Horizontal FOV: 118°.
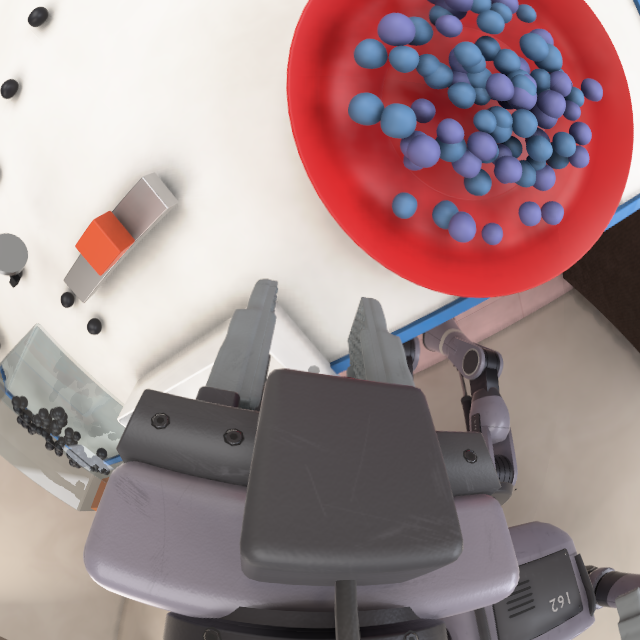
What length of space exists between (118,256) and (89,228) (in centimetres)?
4.8

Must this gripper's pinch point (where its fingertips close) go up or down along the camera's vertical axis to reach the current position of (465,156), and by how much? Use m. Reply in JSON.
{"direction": "up", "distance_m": 0.140}

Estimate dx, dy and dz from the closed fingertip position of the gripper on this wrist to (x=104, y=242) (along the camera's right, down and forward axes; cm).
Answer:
(-22.8, -7.9, 11.2)

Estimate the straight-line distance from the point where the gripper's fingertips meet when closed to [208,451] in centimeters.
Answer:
10.6

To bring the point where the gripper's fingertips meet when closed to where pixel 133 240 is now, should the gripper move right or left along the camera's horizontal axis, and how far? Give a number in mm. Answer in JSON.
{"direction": "left", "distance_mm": 210}

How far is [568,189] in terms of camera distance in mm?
284

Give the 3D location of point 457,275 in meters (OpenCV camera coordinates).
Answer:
(0.154, -0.050, 0.323)

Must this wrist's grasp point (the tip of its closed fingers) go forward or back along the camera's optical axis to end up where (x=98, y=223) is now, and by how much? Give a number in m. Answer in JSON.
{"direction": "forward", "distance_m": 0.102}

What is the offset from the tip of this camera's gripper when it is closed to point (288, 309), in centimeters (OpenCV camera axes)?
(-4.1, -1.0, 26.8)

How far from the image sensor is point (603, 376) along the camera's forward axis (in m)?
0.85

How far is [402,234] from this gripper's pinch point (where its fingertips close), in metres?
0.21

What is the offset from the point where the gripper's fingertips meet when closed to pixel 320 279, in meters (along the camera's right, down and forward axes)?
(0.003, -0.048, 0.242)

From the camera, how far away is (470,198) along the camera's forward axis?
0.33 metres

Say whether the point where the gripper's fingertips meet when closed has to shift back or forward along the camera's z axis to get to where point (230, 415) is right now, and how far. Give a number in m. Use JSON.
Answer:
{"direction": "back", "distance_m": 0.089}

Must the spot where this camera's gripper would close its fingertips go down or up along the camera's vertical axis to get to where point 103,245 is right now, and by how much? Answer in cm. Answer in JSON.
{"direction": "up", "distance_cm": 7.6}

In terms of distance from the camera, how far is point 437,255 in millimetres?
332

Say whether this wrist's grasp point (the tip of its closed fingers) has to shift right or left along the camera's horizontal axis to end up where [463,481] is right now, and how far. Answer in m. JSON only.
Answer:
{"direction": "right", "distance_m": 0.038}

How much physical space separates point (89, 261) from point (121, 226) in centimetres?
5.5

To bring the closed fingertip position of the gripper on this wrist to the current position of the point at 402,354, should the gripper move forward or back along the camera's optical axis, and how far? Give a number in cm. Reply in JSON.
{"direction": "back", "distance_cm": 3.9}

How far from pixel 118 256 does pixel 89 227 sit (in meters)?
0.05
